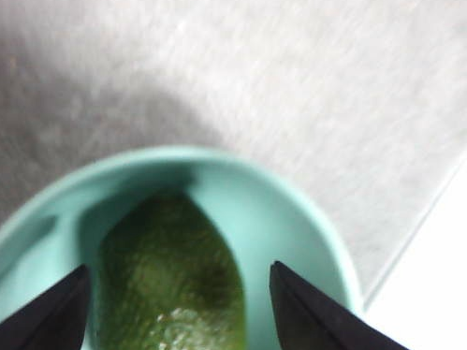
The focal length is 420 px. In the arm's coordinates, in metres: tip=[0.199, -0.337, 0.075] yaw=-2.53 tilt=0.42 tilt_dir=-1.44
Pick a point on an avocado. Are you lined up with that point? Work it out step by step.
Avocado: pixel (168, 308)
Spot straight below the gripper: (185, 275)
Gap right in the image ≈ -0.005 m
Gap up in the image ≈ -0.007 m
Image right, in the arm's axes = (cos(yaw), sin(yaw)) = (cos(-2.53), sin(-2.53)) = (-0.819, -0.574)
Image up, in the arm's axes = (-sin(yaw), cos(yaw)) = (0.574, -0.819)
Move = gap right × image right + gap up × image up = -0.005 × (-0.819, -0.574) + (-0.007) × (0.574, -0.819) = (0.000, 0.009) m
New position = tip + move = (0.199, -0.337) + (0.000, 0.009) = (0.199, -0.328) m
Distance to move = √(0.000² + 0.009²) = 0.009 m
Lined up (within 0.02 m)? 0.009 < 0.02, so yes
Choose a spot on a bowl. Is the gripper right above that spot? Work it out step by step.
Bowl: pixel (287, 230)
Spot straight below the gripper: (185, 275)
Gap right in the image ≈ 0.047 m
Gap up in the image ≈ 0.008 m
Image right, in the arm's axes = (cos(yaw), sin(yaw)) = (cos(-2.53), sin(-2.53)) = (-0.819, -0.574)
Image up, in the arm's axes = (-sin(yaw), cos(yaw)) = (0.574, -0.819)
Move = gap right × image right + gap up × image up = 0.047 × (-0.819, -0.574) + 0.008 × (0.574, -0.819) = (-0.034, -0.034) m
New position = tip + move = (0.199, -0.337) + (-0.034, -0.034) = (0.165, -0.371) m
Distance to move = √((-0.034)² + (-0.034)²) = 0.048 m
Lined up (within 0.02 m)? 0.048 ≥ 0.02, so no
